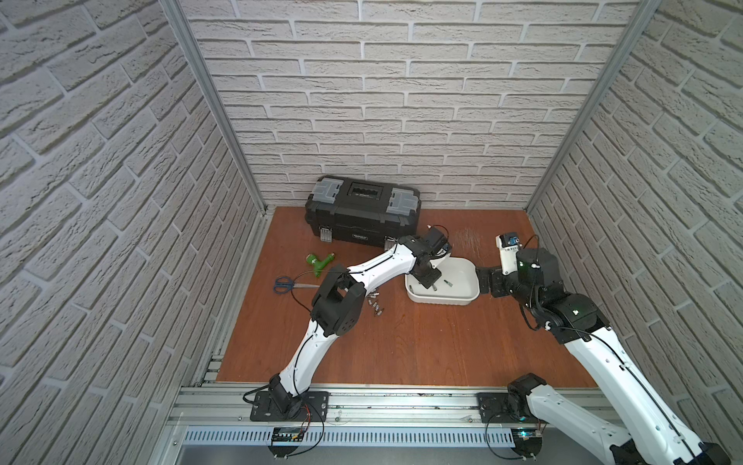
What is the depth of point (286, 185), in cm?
117.5
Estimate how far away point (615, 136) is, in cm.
81.2
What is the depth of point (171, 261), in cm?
72.6
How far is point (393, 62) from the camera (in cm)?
81.5
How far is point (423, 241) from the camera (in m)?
0.77
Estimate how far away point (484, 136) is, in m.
1.01
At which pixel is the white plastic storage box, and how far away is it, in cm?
(458, 284), 98.4 cm
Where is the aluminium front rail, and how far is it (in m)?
(373, 417), 0.741 m
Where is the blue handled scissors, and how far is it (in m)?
(283, 284), 0.987 m
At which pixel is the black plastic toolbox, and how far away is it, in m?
(340, 210), 0.982 m
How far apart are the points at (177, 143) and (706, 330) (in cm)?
130.1
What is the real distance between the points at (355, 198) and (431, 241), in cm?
37.7
